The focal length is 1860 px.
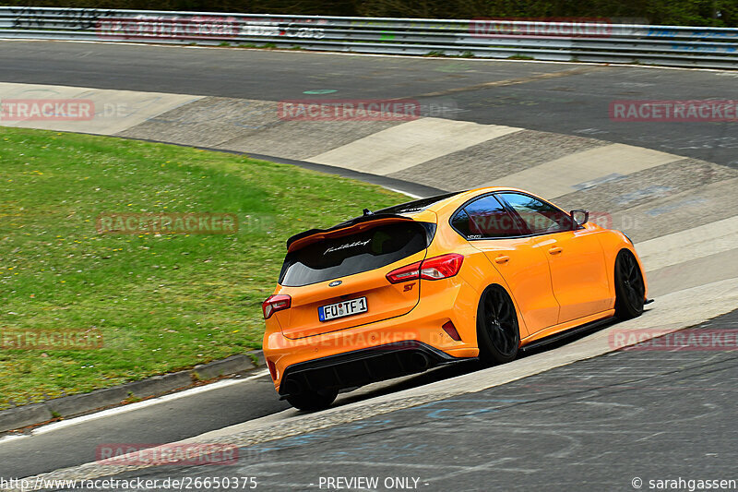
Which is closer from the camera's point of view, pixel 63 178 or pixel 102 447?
pixel 102 447

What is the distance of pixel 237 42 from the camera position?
63406 mm

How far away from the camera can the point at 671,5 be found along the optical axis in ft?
182

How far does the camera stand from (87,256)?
2503 cm

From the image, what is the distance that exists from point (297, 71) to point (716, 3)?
12.6 m

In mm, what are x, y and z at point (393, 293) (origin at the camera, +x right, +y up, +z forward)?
(184, -353, 13977)

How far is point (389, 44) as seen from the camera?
57.5 metres

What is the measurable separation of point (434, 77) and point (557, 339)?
34.3 meters

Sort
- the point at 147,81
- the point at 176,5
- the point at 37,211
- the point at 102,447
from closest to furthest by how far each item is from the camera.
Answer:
1. the point at 102,447
2. the point at 37,211
3. the point at 147,81
4. the point at 176,5

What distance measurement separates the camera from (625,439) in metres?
9.87

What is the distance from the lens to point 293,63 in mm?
56000

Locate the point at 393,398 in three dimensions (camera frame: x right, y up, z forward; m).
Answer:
(0.18, -1.09, 13.37)

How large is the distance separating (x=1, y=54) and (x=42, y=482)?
53.2m

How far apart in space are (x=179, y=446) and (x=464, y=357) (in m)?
2.37

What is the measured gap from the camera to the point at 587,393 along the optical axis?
1176 cm

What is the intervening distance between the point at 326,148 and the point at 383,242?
24.7m

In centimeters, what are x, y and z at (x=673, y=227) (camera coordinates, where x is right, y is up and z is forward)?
(431, 26, 2633)

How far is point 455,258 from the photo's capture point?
46.3ft

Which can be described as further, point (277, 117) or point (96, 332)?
point (277, 117)

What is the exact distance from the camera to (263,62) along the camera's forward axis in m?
56.7

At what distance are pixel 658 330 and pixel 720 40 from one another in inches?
1278

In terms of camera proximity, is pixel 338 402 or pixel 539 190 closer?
pixel 338 402

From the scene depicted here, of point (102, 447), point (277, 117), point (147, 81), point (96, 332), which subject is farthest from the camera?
point (147, 81)
